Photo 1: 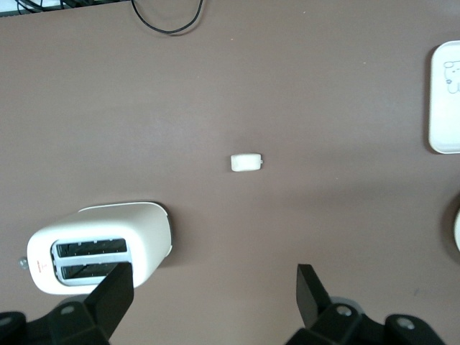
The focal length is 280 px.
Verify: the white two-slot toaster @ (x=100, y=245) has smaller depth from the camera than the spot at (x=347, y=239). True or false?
True.
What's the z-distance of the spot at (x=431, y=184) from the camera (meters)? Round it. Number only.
0.59
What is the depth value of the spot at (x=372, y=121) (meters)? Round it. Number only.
0.58
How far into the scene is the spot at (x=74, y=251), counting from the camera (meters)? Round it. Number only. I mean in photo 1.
0.50
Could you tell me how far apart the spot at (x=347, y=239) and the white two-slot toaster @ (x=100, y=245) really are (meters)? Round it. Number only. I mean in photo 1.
0.50
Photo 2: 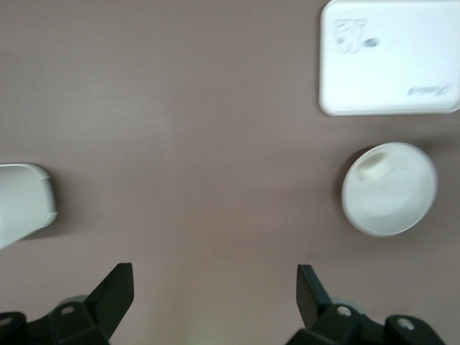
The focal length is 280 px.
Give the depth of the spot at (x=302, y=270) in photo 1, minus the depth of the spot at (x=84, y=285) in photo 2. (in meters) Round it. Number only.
-0.47
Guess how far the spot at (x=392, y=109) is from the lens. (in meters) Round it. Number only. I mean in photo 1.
0.57
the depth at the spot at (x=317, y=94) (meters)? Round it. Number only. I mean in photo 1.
0.58
